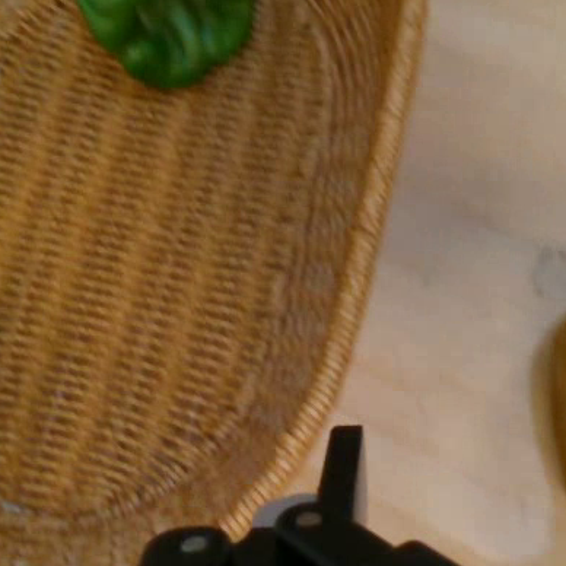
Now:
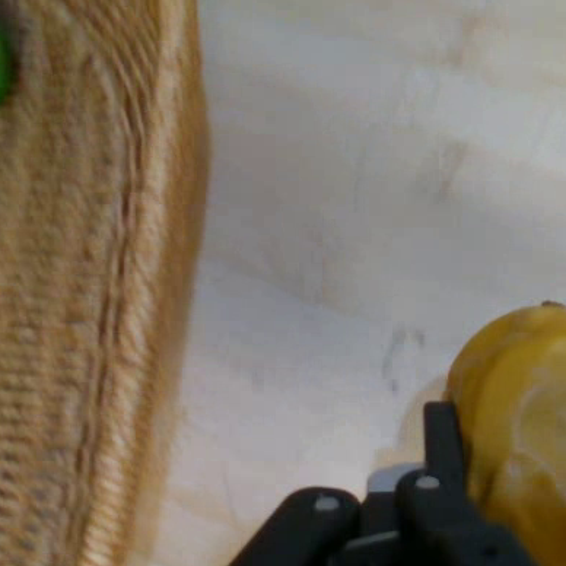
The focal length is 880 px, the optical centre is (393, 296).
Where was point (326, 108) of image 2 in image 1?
[496, 74]
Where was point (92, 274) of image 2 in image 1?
[301, 187]
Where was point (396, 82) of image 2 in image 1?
[556, 57]
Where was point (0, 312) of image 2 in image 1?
[226, 211]
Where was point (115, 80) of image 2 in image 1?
[330, 42]
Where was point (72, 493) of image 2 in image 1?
[275, 348]
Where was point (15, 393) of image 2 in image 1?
[234, 271]
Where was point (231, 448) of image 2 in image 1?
[402, 331]
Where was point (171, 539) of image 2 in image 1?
[350, 397]
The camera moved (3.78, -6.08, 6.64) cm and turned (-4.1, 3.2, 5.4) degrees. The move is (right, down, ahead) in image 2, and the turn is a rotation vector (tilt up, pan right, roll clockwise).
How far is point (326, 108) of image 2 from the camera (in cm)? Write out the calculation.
In image 1: (496, 74)
Lens distortion: small
Without the rotation = (496, 74) rotated by (4.1, -3.2, -5.4) degrees = (423, 0)
Disparity in y = 0 - 108 = -108 px
Pixels from centre = 0 - 296 = -296 px
Depth = (focal length × move down - pixels from centre × move ahead) / disparity = (880 × (-6.08) - (-296) × 6.64) / (-108) = (-5350.4 - (-1965.44)) / (-108) = -3384.96 / (-108) = 31.3 cm
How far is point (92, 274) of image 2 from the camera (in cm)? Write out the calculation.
In image 1: (301, 187)
Lens distortion: small
Without the rotation = (301, 187) rotated by (4.1, -3.2, -5.4) degrees = (237, 133)
Disparity in x = 237 - 92 = 145 px
Pixels from centre = 237 - 393 = -156 px
Depth = (focal length × move right - pixels from centre × move ahead) / disparity = (880 × 3.78 - (-156) × 6.64) / 145 = (3326.4 - (-1035.84)) / 145 = 4362.24 / 145 = 30.1 cm
